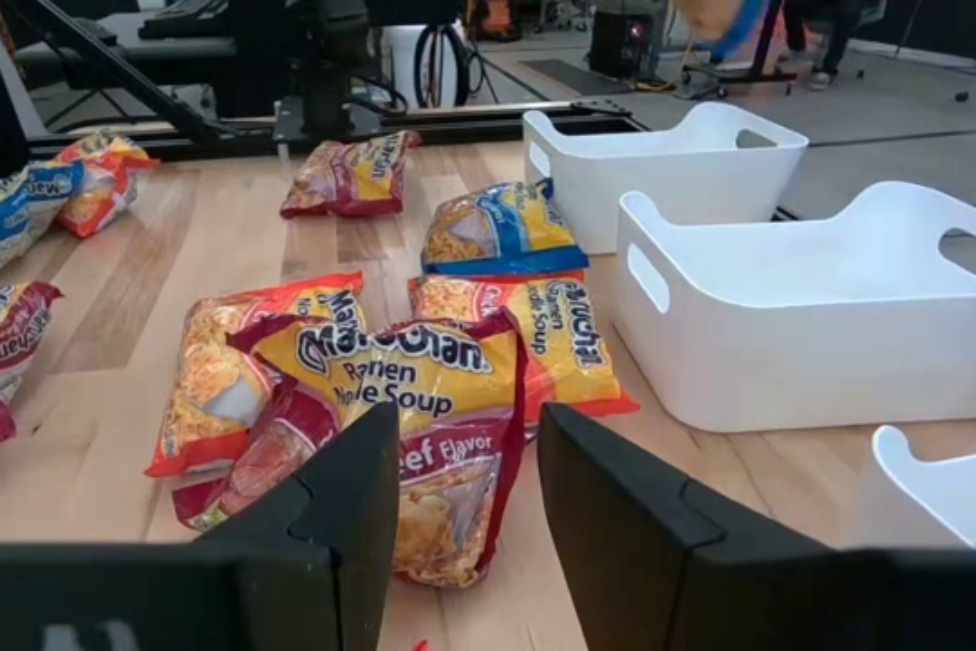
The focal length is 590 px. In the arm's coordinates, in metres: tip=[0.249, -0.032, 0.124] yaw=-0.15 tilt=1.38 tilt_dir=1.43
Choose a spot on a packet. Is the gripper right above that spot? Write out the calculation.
Packet: pixel (499, 232)
Where the gripper would land: below the picture
Gap right in the picture ≈ 0.044 m
Gap up in the picture ≈ 0.295 m
Picture right, in the arm's axes = (cos(yaw), sin(yaw)) = (cos(-0.15), sin(-0.15)) = (0.989, -0.149)
Picture up, in the arm's axes = (-sin(yaw), cos(yaw)) = (0.149, 0.989)
Move = gap right · picture right + gap up · picture up = 0.044 · (0.989, -0.149) + 0.295 · (0.149, 0.989) = (0.087, 0.285) m
Target = tip + move = (0.249, -0.032) + (0.087, 0.285) = (0.336, 0.253) m
Length of the move = √(0.087² + 0.285²) = 0.298 m
Lined up (within 0.02 m)? 0.298 ≥ 0.02, so no
